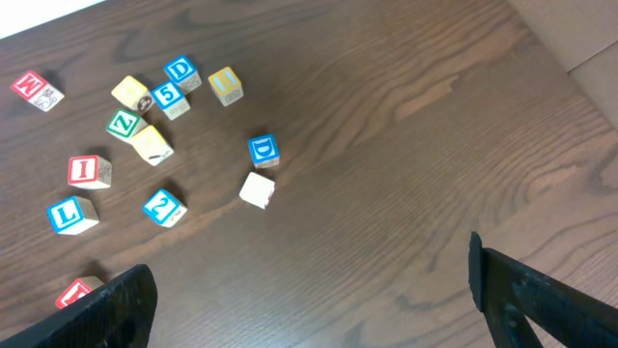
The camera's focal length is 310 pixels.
check: width of the blue-faced cube at (164, 208) < 8 centimetres?
yep
What is the direct line distance between the pale yellow-faced cube at (131, 93) and the blue-faced cube at (164, 208)?
I get 15.0 centimetres.
Say the depth of the blue-faced cube at (164, 208).
It's 34.3 centimetres away.
